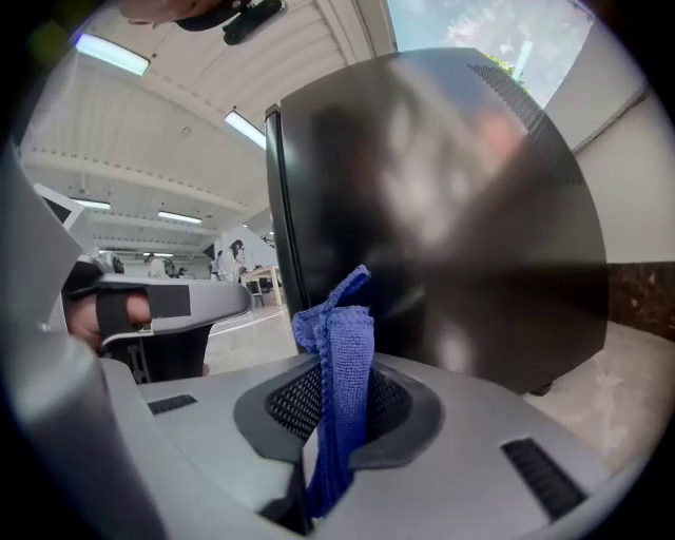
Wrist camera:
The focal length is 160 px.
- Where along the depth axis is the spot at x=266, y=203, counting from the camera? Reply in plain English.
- Somewhere near 160.8 in.
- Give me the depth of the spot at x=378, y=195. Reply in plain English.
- That's 4.9 in.
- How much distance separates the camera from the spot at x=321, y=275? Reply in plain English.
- Approximately 5.8 in.
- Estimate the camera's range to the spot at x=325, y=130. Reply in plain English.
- About 5.6 in from the camera.
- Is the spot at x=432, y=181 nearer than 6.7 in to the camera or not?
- yes
